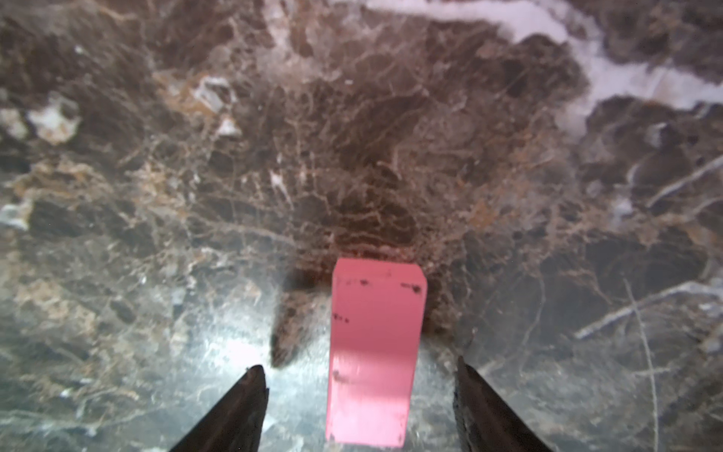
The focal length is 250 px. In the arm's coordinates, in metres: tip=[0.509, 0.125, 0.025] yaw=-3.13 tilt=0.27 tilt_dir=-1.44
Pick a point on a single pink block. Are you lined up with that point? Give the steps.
Single pink block: at (375, 343)
Going straight down, the gripper lands at: (359, 377)
Offset right in the picture ≈ 0.005 m
Offset up in the picture ≈ 0.020 m
Picture right, in the arm's axes = (cos(yaw), sin(yaw)) = (cos(-3.13), sin(-3.13)) = (-1.000, -0.012)
Picture up, in the arm's axes = (-sin(yaw), cos(yaw)) = (0.012, -1.000)
Move = offset right × picture right + offset up × picture up = 0.005 × (-1.000, -0.012) + 0.020 × (0.012, -1.000) = (-0.005, -0.020) m
Goal = tip + move = (0.509, 0.125) + (-0.005, -0.020) = (0.504, 0.105) m
Distance to move = √((-0.005)² + (-0.020)²) = 0.021 m
Lined up (within 0.02 m)? 0.021 ≥ 0.02, so no
